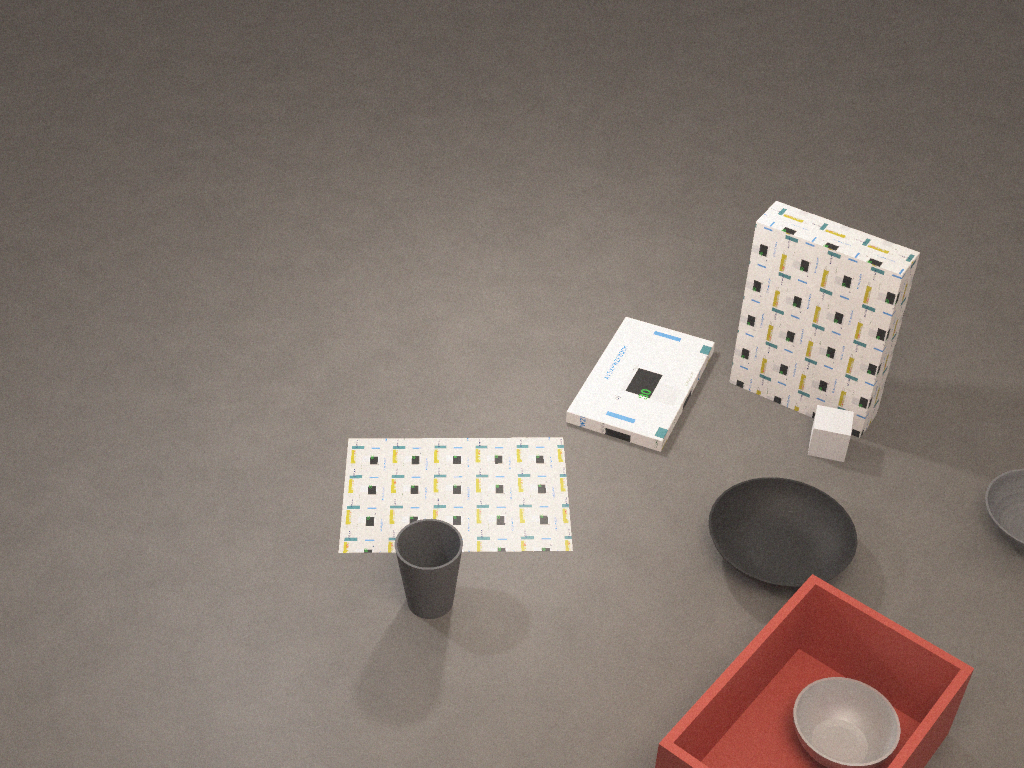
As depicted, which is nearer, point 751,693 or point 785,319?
point 751,693

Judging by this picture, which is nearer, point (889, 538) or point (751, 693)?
point (751, 693)

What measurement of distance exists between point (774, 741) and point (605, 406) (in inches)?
22.00

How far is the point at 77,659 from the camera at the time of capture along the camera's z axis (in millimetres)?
1585

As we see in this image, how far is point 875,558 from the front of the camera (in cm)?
173.1

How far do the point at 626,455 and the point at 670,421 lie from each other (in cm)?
8.1

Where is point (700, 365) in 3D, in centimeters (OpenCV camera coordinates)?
(27.4, -2.7, 197.7)

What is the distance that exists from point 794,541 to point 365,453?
0.583 metres

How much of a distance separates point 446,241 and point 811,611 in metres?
0.949

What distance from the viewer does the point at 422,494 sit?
179.8 cm

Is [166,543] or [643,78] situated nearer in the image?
[166,543]

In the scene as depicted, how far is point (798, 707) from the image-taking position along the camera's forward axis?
150.9 centimetres

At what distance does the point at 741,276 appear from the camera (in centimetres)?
218.0

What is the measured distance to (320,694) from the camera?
5.103ft

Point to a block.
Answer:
[830, 433]

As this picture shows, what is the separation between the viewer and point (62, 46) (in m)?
2.715

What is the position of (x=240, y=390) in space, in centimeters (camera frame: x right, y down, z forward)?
(-38.9, 0.9, 194.7)

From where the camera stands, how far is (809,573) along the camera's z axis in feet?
5.584
